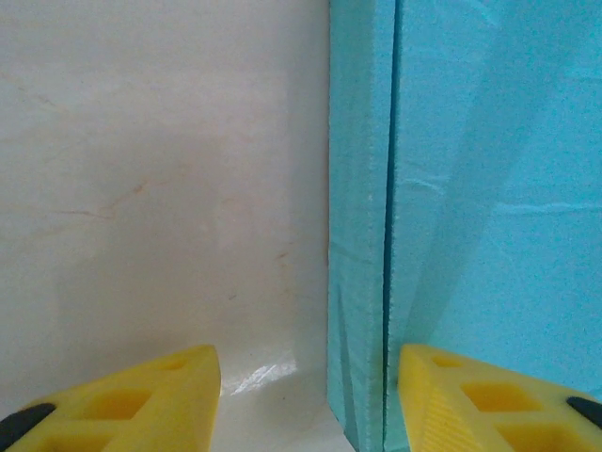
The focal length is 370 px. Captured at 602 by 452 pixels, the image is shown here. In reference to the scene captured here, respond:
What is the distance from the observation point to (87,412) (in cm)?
6.4

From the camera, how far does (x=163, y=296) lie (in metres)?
0.10

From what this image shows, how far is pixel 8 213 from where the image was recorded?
0.270ft

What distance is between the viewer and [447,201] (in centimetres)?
9.9

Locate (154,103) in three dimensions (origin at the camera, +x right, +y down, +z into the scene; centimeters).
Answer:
(-3.6, -3.0, 9.0)

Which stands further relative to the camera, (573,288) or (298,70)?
(573,288)

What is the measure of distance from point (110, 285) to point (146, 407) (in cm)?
3.9

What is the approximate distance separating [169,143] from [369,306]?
0.208 feet

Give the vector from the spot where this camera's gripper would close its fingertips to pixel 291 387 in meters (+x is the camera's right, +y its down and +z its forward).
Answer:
(-0.005, 0.015, 0.019)

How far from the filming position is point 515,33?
103mm

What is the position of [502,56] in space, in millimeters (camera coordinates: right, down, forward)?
(56, -47, 102)

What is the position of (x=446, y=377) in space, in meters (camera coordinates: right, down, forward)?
(0.028, 0.029, 0.071)

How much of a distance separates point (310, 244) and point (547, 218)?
0.08 meters

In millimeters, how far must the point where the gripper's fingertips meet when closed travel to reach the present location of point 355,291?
22

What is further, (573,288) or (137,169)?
(573,288)

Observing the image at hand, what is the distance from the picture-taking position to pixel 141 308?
0.10 m

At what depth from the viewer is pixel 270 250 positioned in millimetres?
105

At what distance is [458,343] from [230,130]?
0.289ft

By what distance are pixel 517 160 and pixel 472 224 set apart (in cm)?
2.5

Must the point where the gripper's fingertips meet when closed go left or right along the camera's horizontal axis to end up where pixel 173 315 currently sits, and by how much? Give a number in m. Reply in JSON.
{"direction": "left", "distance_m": 0.036}

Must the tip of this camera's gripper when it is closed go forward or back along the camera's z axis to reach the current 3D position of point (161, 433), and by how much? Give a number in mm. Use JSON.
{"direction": "back", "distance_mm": 33}

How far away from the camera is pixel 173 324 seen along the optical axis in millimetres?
98

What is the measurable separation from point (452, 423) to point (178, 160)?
82 mm

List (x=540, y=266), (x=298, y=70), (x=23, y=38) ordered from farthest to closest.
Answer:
1. (x=540, y=266)
2. (x=298, y=70)
3. (x=23, y=38)

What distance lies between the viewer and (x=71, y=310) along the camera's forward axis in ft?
0.29

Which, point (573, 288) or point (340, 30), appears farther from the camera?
point (573, 288)

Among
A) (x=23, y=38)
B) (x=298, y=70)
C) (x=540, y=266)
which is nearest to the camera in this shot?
(x=23, y=38)
